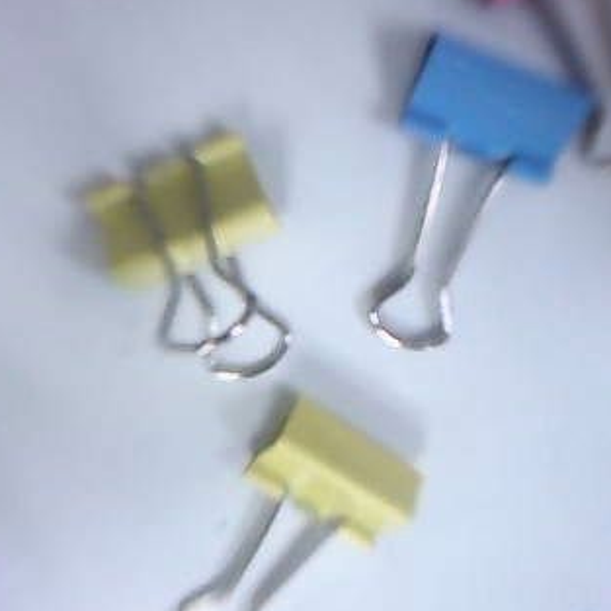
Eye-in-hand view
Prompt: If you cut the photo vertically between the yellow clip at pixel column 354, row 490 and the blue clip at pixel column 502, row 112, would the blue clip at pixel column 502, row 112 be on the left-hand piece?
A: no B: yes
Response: A

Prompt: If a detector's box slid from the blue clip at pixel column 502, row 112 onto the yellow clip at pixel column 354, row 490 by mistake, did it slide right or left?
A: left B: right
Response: A

